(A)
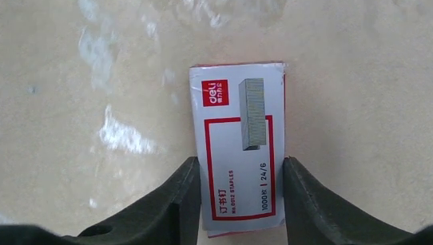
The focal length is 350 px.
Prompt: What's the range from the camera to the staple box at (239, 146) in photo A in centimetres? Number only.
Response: 14

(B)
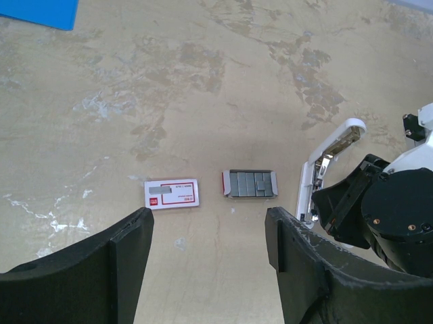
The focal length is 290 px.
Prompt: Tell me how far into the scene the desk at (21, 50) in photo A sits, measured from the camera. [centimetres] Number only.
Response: 15

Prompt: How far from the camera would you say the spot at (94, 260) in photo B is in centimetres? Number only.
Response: 8

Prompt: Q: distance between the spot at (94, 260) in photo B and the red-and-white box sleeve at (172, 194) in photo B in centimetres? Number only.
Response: 30

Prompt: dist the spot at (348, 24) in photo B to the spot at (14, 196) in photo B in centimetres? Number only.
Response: 64

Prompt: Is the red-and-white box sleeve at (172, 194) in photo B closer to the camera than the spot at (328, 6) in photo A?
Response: no

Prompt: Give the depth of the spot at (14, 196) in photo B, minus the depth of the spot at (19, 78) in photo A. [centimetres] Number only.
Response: 20

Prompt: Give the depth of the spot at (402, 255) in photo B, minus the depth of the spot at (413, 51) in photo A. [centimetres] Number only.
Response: 4

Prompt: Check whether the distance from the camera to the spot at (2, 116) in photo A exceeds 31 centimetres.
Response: no

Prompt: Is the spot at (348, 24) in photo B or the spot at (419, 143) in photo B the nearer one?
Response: spot at (419, 143) in photo B

